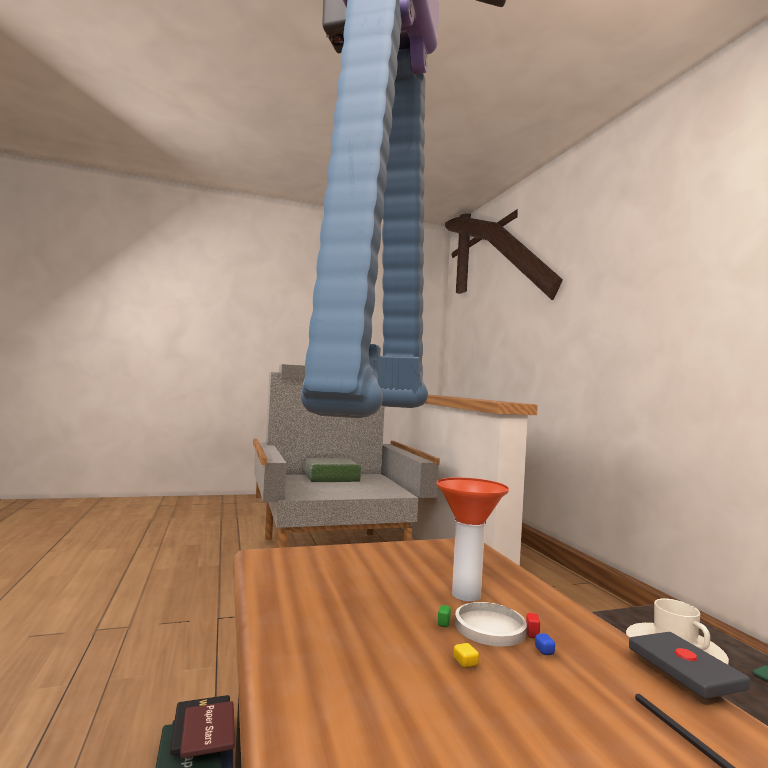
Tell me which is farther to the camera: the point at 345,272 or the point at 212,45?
the point at 212,45

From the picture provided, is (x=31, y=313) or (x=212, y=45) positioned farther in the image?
(x=31, y=313)

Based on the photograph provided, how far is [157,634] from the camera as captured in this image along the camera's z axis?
2177 mm

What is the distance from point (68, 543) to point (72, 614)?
1117mm

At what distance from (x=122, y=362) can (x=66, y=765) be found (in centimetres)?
362.7

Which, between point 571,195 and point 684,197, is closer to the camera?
point 684,197

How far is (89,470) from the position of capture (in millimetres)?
4402

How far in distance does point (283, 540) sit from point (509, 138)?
123.00 inches

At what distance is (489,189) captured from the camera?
439.2cm

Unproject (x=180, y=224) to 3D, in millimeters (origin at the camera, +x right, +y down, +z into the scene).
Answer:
(-1935, -1517, 4604)

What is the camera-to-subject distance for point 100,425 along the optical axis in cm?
442.4

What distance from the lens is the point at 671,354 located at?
267.8 centimetres

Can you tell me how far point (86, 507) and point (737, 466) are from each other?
4612 mm

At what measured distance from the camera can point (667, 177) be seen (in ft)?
9.057

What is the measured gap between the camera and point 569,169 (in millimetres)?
3576

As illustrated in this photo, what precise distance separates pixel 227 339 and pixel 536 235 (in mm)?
2995

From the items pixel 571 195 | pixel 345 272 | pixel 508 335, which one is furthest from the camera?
pixel 508 335

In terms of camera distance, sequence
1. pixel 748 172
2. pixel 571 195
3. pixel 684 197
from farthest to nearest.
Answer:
pixel 571 195 → pixel 684 197 → pixel 748 172

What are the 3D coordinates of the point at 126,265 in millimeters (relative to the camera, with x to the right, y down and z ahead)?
(-2376, -1094, 4467)

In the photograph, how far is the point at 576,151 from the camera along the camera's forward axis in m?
3.512

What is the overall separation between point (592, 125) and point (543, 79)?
0.659 m

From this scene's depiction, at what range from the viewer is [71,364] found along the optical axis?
4344mm

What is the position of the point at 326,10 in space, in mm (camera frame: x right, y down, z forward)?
(-42, -275, 357)
